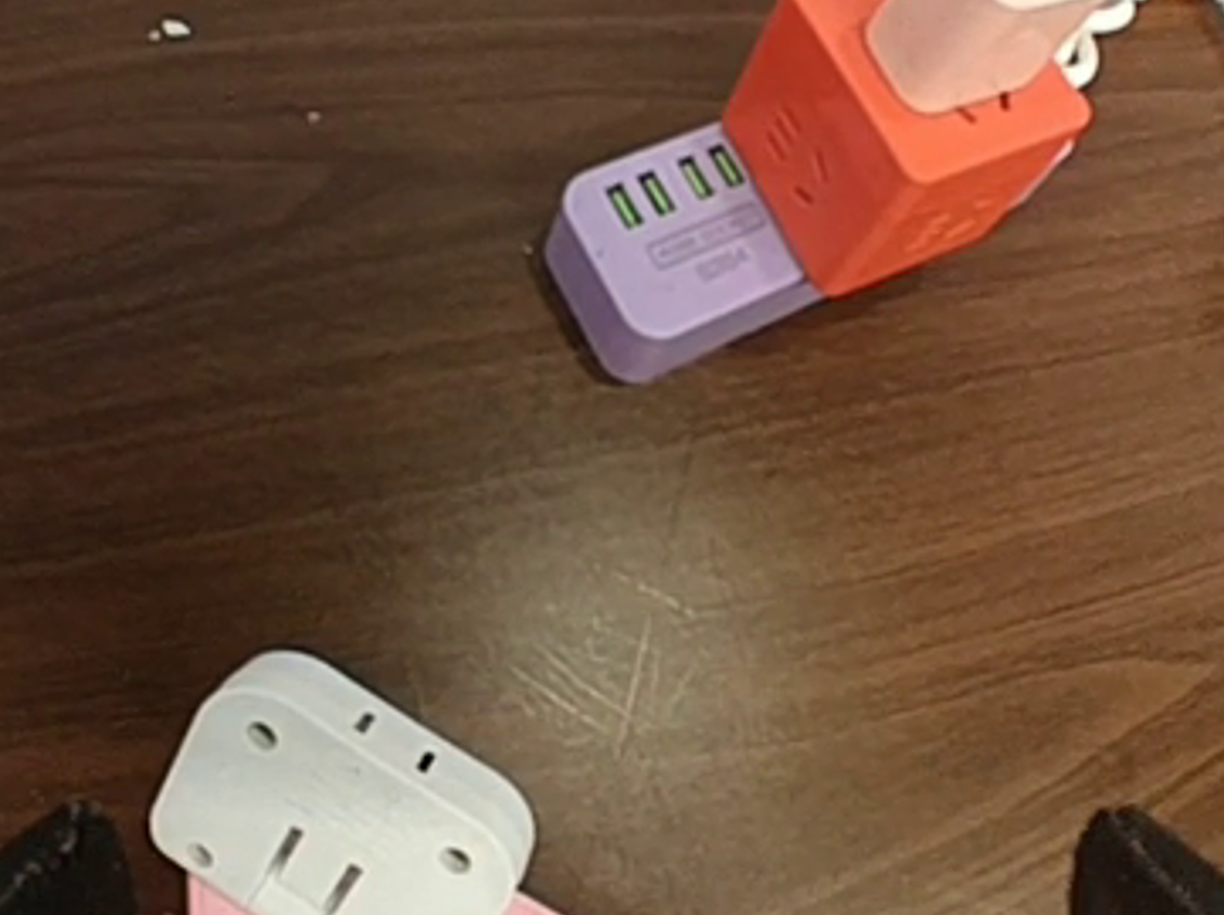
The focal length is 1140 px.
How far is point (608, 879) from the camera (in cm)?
24.8
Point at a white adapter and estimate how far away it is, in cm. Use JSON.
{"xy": [344, 821], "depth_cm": 18.4}
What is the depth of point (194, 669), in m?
0.253
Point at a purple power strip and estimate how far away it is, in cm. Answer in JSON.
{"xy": [669, 259], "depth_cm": 28.5}
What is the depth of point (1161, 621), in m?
0.297
